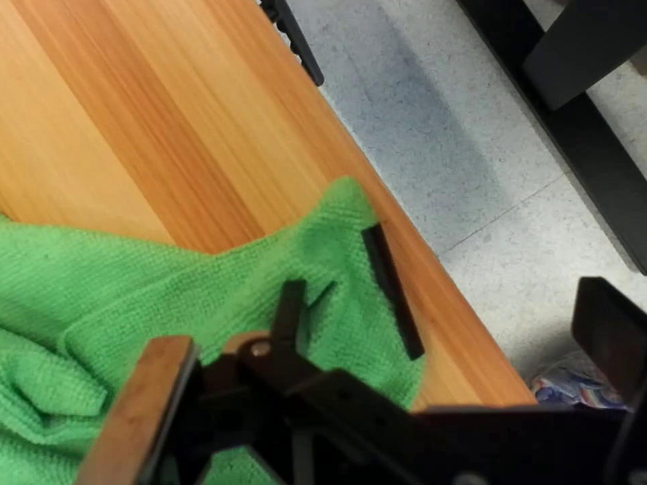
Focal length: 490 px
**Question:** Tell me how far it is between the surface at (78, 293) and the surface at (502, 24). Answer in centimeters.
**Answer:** Straight line: 72.4cm.

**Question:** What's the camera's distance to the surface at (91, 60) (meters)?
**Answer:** 0.198m, roughly.

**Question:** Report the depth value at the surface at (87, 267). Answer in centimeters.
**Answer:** Maybe 18.7cm.

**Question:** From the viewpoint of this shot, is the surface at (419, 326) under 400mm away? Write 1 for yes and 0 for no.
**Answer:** 1

